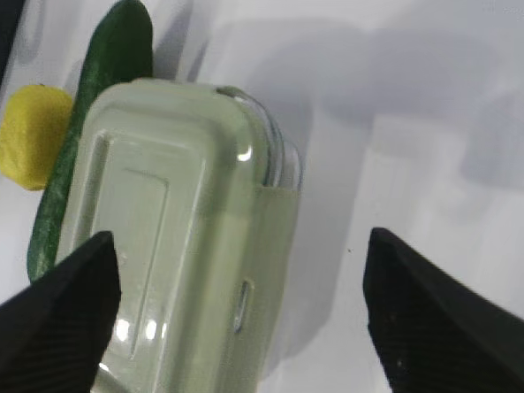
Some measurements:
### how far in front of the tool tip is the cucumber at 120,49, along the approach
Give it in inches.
5.3

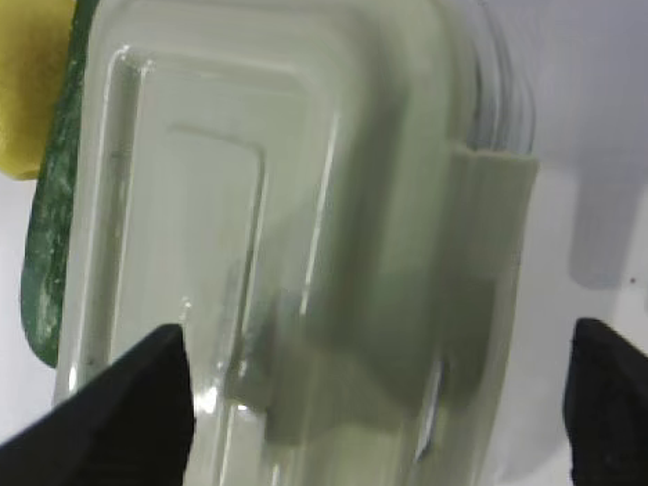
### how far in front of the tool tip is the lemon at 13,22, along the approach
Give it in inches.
5.4

